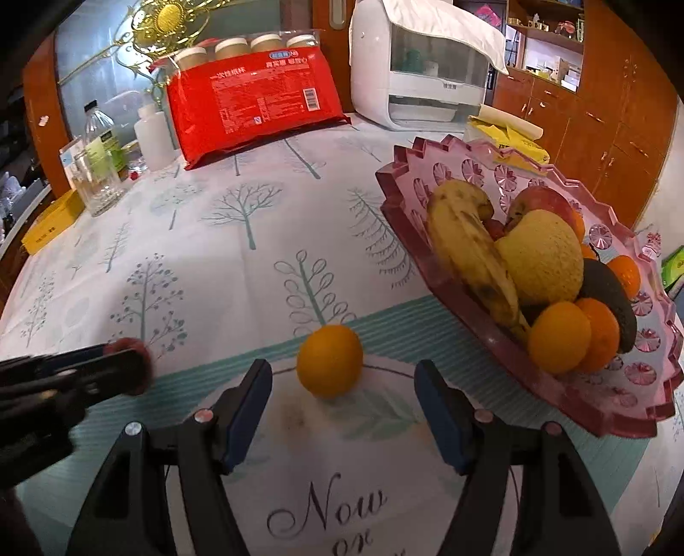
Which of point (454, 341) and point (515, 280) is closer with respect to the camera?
point (515, 280)

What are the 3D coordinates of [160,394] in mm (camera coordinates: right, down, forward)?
(-111, 61, 122)

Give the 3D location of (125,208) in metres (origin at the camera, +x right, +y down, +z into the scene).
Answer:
(-0.315, -0.124, 0.264)

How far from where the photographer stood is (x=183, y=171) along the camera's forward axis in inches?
12.48

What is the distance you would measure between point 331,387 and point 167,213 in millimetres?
271

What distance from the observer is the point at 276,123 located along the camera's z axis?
0.330 metres

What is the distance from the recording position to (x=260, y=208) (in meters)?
0.234

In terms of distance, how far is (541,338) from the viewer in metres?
0.090

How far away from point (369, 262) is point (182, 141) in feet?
1.094

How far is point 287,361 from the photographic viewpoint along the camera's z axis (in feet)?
0.460

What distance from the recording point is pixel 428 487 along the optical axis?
0.096 m

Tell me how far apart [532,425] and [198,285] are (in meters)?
0.244

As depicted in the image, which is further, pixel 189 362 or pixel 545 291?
pixel 189 362

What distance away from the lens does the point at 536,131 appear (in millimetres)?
292

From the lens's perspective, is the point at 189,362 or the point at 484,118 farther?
the point at 484,118

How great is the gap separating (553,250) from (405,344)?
0.100m

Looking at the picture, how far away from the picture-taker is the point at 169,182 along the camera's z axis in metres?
0.296

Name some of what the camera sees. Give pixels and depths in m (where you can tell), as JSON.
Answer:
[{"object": "glass jar", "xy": [95, 189]}, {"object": "orange", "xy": [331, 361], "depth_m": 0.113}, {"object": "red package", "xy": [252, 103], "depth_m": 0.293}, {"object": "pink fruit bowl", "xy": [608, 411]}, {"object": "white appliance", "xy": [410, 76], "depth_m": 0.299}, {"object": "yellow packet", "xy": [513, 140], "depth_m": 0.293}]
